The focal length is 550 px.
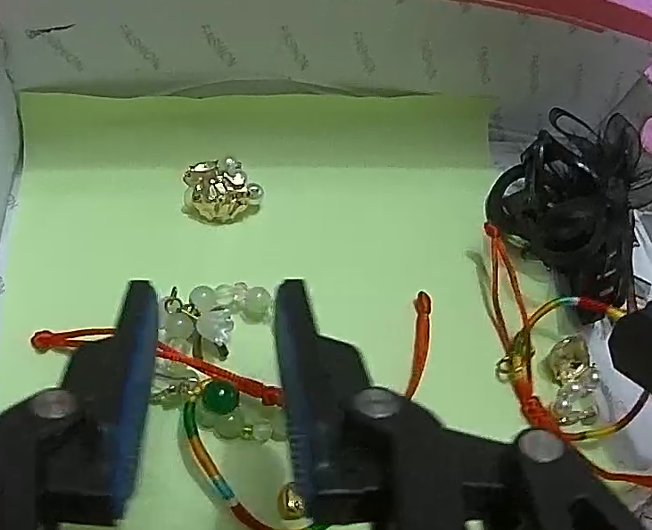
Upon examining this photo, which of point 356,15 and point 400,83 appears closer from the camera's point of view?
point 356,15

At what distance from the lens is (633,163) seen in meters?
0.194

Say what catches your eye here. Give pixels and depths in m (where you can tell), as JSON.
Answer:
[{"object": "clear-bead bracelet", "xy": [220, 309]}, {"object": "gold ornament", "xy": [217, 189], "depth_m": 0.180}, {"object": "green bead", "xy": [220, 396], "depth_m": 0.140}]

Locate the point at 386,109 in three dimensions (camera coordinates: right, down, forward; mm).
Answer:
(25, -60, 209)

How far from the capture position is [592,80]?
0.713ft

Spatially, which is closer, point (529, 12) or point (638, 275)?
point (529, 12)

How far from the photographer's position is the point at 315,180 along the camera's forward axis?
0.202 m

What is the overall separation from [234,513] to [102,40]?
0.479ft

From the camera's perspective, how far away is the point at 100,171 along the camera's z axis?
7.04 inches

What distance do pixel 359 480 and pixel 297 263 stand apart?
4.52 inches

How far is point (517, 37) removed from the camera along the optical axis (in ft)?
0.620

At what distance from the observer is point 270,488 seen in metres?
0.141

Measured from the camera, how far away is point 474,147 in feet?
0.756

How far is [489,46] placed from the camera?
19.2cm

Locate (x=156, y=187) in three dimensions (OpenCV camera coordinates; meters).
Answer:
(-0.059, -0.026, 0.182)

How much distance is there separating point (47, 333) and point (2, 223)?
0.046 metres

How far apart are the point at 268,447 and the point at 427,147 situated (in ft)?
0.445

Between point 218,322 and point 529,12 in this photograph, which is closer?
point 218,322
